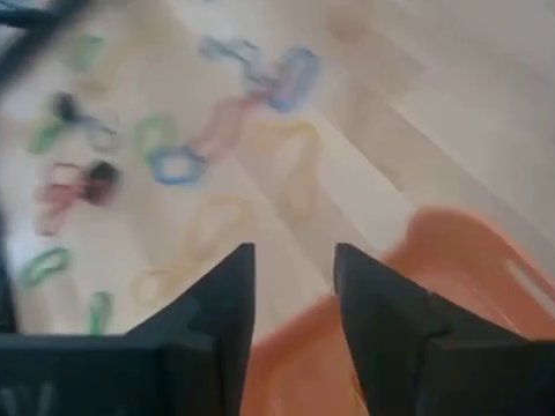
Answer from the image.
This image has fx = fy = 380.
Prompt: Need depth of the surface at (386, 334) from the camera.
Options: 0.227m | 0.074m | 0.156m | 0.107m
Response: 0.074m

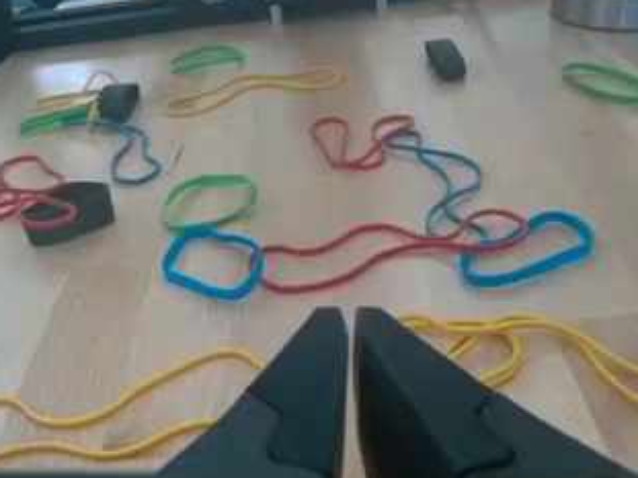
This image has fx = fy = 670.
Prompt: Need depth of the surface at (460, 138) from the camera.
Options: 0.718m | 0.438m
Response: 0.438m

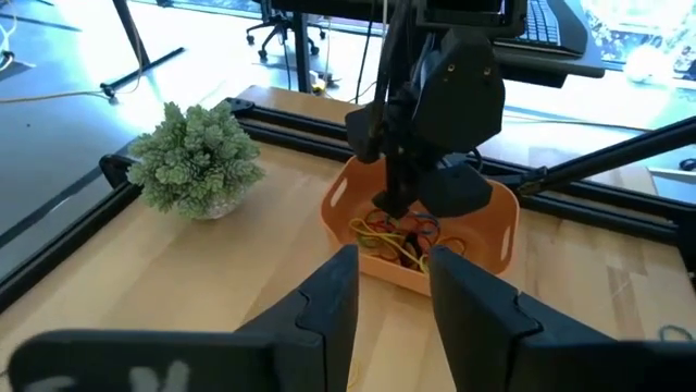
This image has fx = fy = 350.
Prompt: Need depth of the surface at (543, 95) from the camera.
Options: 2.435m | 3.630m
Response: 2.435m

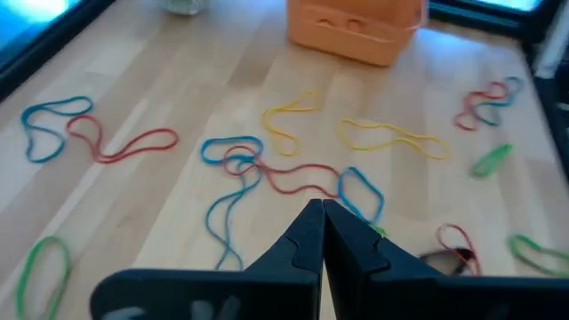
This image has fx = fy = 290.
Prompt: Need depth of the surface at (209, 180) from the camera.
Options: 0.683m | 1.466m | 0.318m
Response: 0.318m

